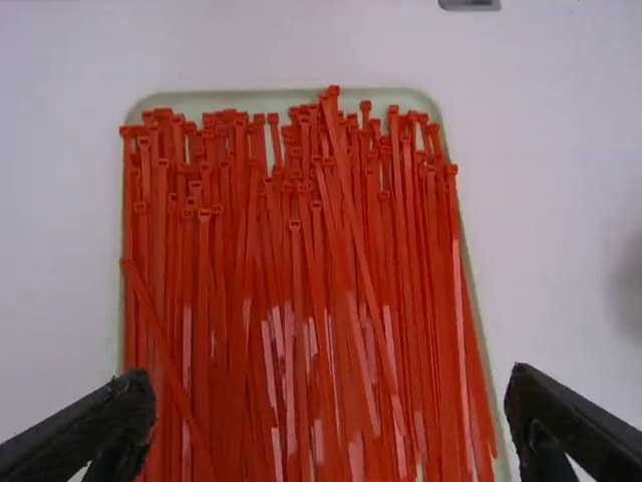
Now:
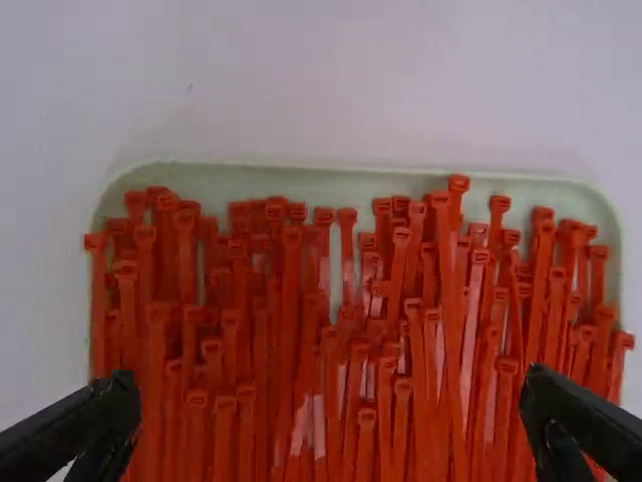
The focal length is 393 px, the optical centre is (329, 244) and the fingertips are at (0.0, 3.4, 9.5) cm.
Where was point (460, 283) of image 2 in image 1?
[344, 145]
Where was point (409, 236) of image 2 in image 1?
[309, 121]
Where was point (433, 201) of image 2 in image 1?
[321, 100]
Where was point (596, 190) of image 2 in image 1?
[424, 92]
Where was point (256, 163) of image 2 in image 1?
[216, 90]
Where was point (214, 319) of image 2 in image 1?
[196, 170]
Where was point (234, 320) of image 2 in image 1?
[208, 168]
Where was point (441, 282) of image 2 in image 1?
[332, 145]
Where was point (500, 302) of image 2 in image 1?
[373, 159]
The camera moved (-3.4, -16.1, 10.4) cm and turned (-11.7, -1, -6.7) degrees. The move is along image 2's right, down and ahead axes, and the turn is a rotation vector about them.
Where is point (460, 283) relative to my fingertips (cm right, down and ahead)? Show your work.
In image 1: (344, 145)
Lens distortion: small
Corrected for the turn = (344, 145) rotated by (11.7, 1, 6.7) degrees = (370, 57)
Shift in y = 57 - 283 = -226 px
Pixels from centre = 57 - 244 = -187 px
Depth = (focal length * move down - pixels from centre * move ahead) / shift = (393 * (-16.1) - (-187) * 10.4) / (-226) = (-6327.3 - (-1944.8)) / (-226) = -4382.5 / (-226) = 19.4 cm
Right of the camera = (x - centre x) * depth / focal length = (460 - 329) * 19.4 / 393 = 6.5 cm
Down from the camera = (y - centre y) * depth / focal length = (283 - 244) * 19.4 / 393 = 1.9 cm
Offset = (right, down, depth) - fingertips = (6.5, 1.9, 19.4) - (0.0, 3.4, 9.5) = (6.5, -1.5, 9.9) cm
If I closed now, would that point be between the fingertips? no
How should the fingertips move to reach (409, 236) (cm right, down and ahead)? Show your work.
In image 1: (309, 121)
Lens distortion: small
Corrected for the turn = (309, 121) rotated by (11.7, 1, 6.7) degrees = (335, 24)
Shift in y = 24 - 236 = -212 px
Pixels from centre = 24 - 244 = -220 px
Depth = (focal length * move down - pixels from centre * move ahead) / shift = (393 * (-16.1) - (-220) * 10.4) / (-212) = (-6327.3 - (-2288)) / (-212) = -4039.3 / (-212) = 19.1 cm
Right of the camera = (x - centre x) * depth / focal length = (409 - 329) * 19.1 / 393 = 3.9 cm
Down from the camera = (y - centre y) * depth / focal length = (236 - 244) * 19.1 / 393 = -0.4 cm
Offset = (right, down, depth) - fingertips = (3.9, -0.4, 19.1) - (0.0, 3.4, 9.5) = (3.9, -3.8, 9.6) cm
If I closed now, would that point be between the fingertips? no
